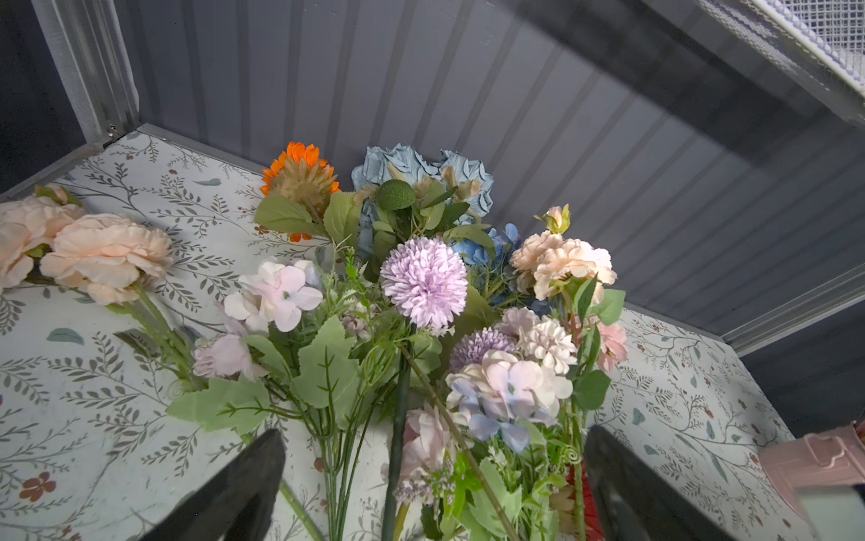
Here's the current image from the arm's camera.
What is the remaining forward travel for the fingers to reach the green stem at x=289, y=497?
roughly 2.7 inches
Measured only along the gripper's pointing direction, how far away from the fingertips is the peach bloom at x=106, y=249?
roughly 6.3 inches
In this wrist-cam shot, is the green stem at x=289, y=497 on the left or the right side of the fingers?
left
Is the peach bloom at x=106, y=249 on the left or right of the gripper as seen in the photo?
left
Report the green stem at x=289, y=497's offset above or below the gripper's aim line in the gripper frame.
down by 6.0 inches
